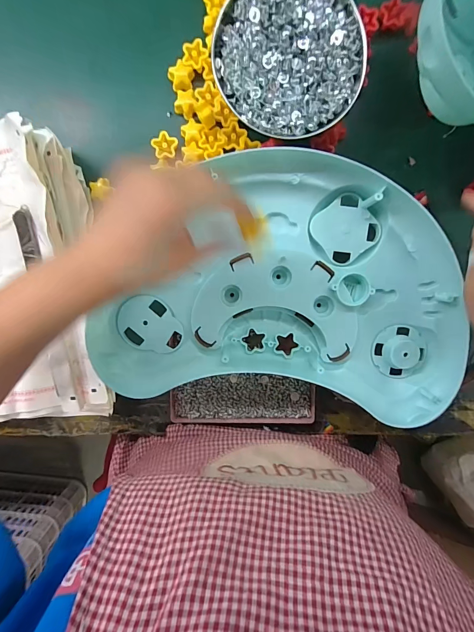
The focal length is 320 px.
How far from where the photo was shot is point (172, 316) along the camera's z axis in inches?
12.47

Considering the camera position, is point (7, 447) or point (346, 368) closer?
point (346, 368)

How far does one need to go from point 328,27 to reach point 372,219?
0.562 feet

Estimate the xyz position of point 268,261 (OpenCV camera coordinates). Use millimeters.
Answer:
(30, -52, 305)

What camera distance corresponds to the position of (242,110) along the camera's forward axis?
29.2 cm

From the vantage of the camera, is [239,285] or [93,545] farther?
[239,285]

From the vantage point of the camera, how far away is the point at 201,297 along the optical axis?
0.313 m

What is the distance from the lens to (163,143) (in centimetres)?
33.0

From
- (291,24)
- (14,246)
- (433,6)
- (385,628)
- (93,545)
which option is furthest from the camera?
(14,246)

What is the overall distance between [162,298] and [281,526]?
0.214 m

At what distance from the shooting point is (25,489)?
107.4cm

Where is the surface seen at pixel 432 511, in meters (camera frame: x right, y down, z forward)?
(0.653, 0.651, 1.066)

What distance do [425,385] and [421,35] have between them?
277 mm

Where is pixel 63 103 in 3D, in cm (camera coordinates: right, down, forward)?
(-18.6, -22.7, 34.2)

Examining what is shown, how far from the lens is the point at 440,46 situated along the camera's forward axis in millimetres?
202

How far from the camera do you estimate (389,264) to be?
12.16 inches

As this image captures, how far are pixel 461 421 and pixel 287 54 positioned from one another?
16.68 inches

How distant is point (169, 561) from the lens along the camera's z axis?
0.552 ft

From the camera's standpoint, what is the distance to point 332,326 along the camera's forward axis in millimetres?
314

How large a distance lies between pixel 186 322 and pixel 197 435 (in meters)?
0.117

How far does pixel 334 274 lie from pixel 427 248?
8.2cm

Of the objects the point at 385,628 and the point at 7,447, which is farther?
the point at 7,447

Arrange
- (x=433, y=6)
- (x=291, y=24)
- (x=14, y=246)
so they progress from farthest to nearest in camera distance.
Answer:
(x=14, y=246), (x=291, y=24), (x=433, y=6)
